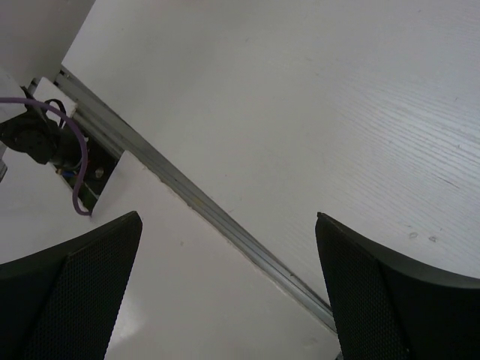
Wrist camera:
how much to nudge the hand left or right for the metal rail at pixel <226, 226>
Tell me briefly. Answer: About 1.2 cm to the left.
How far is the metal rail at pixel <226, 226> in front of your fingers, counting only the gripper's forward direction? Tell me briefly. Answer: 10.6 cm.
